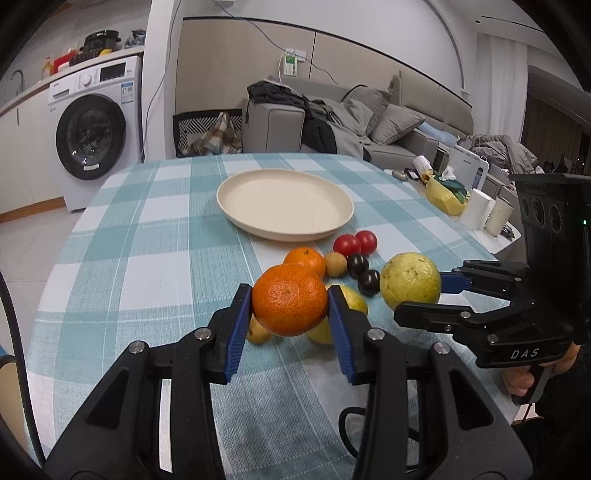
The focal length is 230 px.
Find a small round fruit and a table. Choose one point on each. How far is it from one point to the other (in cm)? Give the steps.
Small round fruit: at (335, 264), depth ≈ 22.4 cm
Table: at (148, 259), depth ≈ 21.9 cm
Gap in the image plane ≈ 20.5 cm
Depth gap = 22.4 - 21.9 = 0.5 cm
Distance = √(gap in the image plane² + depth gap²) = √(20.5² + 0.5²) = 20.5 cm
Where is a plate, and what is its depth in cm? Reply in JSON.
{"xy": [284, 203], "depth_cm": 34.6}
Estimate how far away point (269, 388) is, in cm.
13.4
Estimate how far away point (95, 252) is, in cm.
20.7
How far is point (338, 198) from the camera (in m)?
0.354
